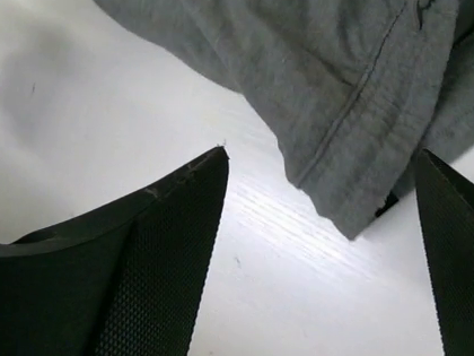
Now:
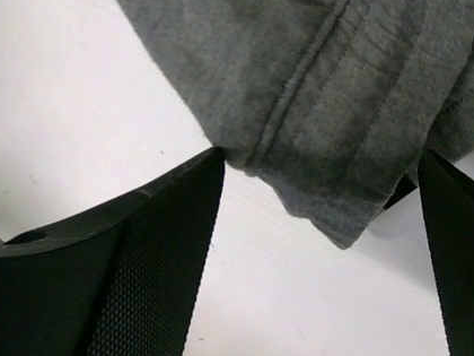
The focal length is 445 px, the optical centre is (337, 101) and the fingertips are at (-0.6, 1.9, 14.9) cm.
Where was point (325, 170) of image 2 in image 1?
[350, 175]
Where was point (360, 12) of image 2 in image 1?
[372, 90]
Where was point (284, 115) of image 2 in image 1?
[330, 141]
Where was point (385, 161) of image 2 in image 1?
[385, 171]
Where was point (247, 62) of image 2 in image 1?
[314, 108]
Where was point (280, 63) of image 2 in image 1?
[331, 110]
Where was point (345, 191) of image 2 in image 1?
[361, 191]
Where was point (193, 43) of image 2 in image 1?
[280, 97]
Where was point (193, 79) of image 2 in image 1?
[279, 116]
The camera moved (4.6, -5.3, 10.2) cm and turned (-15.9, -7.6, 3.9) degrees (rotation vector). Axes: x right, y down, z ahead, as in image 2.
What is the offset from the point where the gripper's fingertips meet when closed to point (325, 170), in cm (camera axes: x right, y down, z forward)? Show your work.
In image 1: (350, 175)
Lens distortion: small
Without the rotation = (350, 175) rotated by (15.9, 7.6, -3.9) degrees = (411, 48)
Shift in y = 48 - 170 = -122 px
Pixels from centre = 48 - 101 = -53 px
Depth = (focal length × move down - pixels from centre × move ahead) / shift = (445 × (-5.3) - (-53) × 10.2) / (-122) = (-2358.5 - (-540.6)) / (-122) = -1817.9 / (-122) = 14.9 cm
Right of the camera = (x - centre x) × depth / focal length = (325 - 337) × 14.9 / 445 = -0.4 cm
Down from the camera = (y - centre y) × depth / focal length = (170 - 101) × 14.9 / 445 = 2.3 cm
Offset = (right, down, depth) - fingertips = (-0.4, 2.3, 14.9) - (-0.6, 1.9, 14.9) = (0.2, 0.4, 0.0) cm
Between the fingers? yes
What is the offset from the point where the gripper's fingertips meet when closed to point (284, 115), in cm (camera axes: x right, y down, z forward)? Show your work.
In image 1: (330, 141)
Lens distortion: small
Without the rotation = (330, 141) rotated by (15.9, 7.6, -3.9) degrees = (388, 14)
Shift in x = 388 - 284 = 104 px
Pixels from centre = 388 - 337 = 51 px
Depth = (focal length × move right - pixels from centre × move ahead) / shift = (445 × 4.6 - 51 × 10.2) / 104 = (2047 - 520.2) / 104 = 1526.8 / 104 = 14.7 cm
Right of the camera = (x - centre x) × depth / focal length = (284 - 337) × 14.7 / 445 = -1.8 cm
Down from the camera = (y - centre y) × depth / focal length = (115 - 101) × 14.7 / 445 = 0.5 cm
Offset = (right, down, depth) - fingertips = (-1.8, 0.5, 14.7) - (-0.6, 1.9, 14.9) = (-1.2, -1.4, -0.2) cm
Between the fingers? maybe
